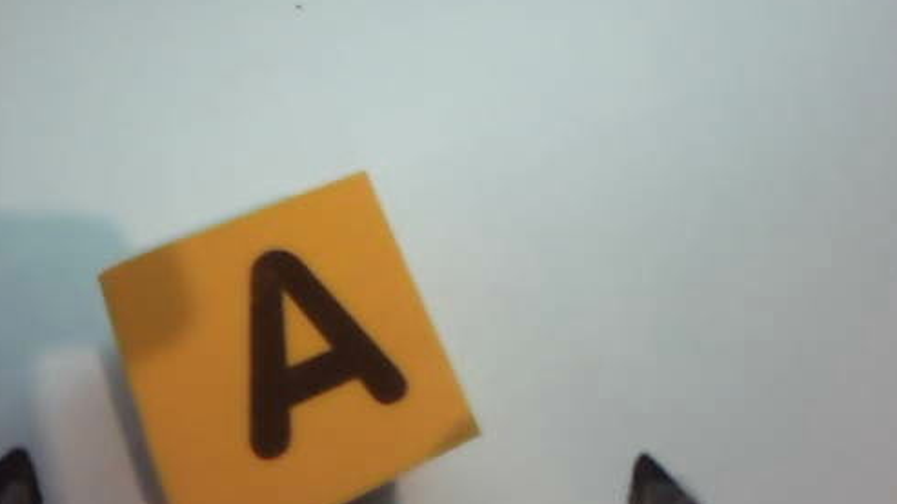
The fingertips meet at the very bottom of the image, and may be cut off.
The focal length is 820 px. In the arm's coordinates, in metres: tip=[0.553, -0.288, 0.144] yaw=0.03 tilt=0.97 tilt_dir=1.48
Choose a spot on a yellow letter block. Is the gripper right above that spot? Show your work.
Yellow letter block: pixel (288, 368)
Where the gripper would land: (304, 502)
Offset right in the image ≈ -0.004 m
Offset up in the image ≈ 0.019 m
Image right, in the arm's axes = (cos(yaw), sin(yaw)) = (cos(0.03), sin(0.03)) = (1.000, 0.030)
Image up, in the arm's axes = (-sin(yaw), cos(yaw)) = (-0.030, 1.000)
Move = offset right × image right + offset up × image up = -0.004 × (1.000, 0.030) + 0.019 × (-0.030, 1.000) = (-0.005, 0.019) m
Target = tip + move = (0.553, -0.288) + (-0.005, 0.019) = (0.548, -0.269) m
Length of the move = √((-0.005)² + 0.019²) = 0.01965 m
Lined up (within 0.02 m)? 0.01965 < 0.02, so yes
